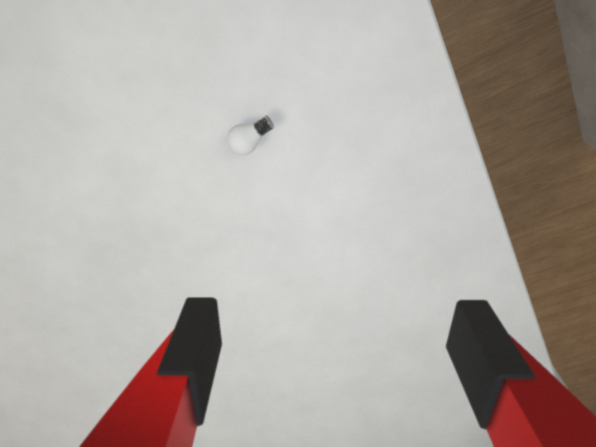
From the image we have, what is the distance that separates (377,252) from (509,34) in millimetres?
736

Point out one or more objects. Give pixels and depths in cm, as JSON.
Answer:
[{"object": "bulb", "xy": [248, 136], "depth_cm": 29.7}]

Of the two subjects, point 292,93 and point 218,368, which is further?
point 218,368

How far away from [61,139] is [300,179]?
0.657ft

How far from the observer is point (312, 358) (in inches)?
17.39

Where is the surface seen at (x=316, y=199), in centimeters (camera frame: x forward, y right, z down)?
(34.4, 1.6, -2.1)

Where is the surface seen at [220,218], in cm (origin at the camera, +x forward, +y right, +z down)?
(35.7, -7.0, -0.5)

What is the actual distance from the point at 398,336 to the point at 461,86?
69.0 centimetres

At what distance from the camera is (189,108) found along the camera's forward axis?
1.015 feet

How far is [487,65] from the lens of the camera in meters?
0.868

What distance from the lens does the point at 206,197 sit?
0.347 m

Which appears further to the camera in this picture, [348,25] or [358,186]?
[358,186]

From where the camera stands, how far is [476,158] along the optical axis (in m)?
0.319

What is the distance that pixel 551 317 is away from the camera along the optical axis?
121.1 cm

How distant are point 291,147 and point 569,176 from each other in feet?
3.131

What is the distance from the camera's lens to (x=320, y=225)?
35.6 cm

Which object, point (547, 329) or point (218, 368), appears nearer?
point (218, 368)

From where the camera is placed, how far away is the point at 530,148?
3.132ft
